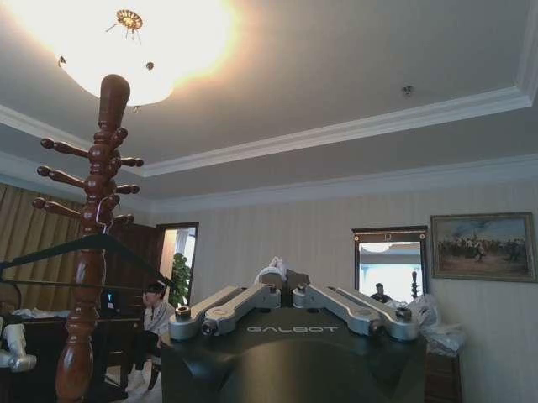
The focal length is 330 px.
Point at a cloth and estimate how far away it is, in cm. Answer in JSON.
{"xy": [157, 315], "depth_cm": 361.4}
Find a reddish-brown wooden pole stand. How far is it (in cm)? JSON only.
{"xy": [76, 364], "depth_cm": 82.6}
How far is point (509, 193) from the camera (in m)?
2.986
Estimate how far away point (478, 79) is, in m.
2.185
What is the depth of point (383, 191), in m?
3.608
